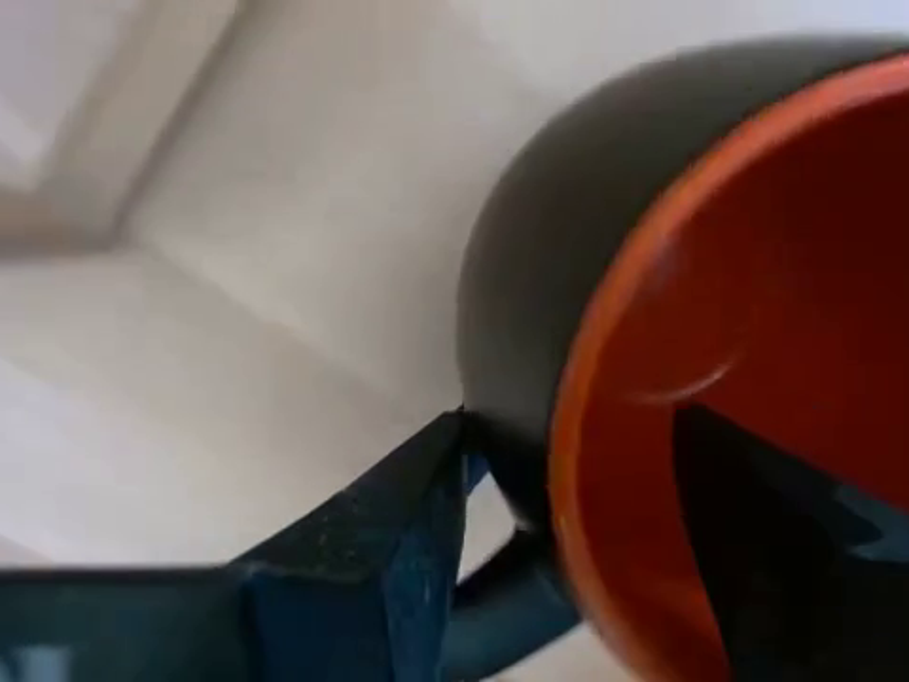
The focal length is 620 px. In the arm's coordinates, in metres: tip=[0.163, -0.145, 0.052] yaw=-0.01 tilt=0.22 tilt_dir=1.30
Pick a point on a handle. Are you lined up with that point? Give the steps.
Handle: at (510, 580)
Where the gripper would land: (568, 447)
Error right in the picture: about -0.012 m
Error up in the picture: about -0.017 m
Picture right, in the arm's axes = (cos(yaw), sin(yaw)) = (cos(-0.01), sin(-0.01)) = (1.000, -0.010)
Picture up, in the arm's axes = (-sin(yaw), cos(yaw)) = (0.010, 1.000)
Move = error right * picture right + error up * picture up = -0.012 * (1.000, -0.010) + (-0.017) * (0.010, 1.000) = (-0.012, -0.017) m
Target = tip + move = (0.163, -0.145) + (-0.012, -0.017) = (0.151, -0.162) m
Distance to move = sqrt((-0.012)^2 + (-0.017)^2) = 0.021 m
Lined up (within 0.02 m)? 0.021 >= 0.02, so no
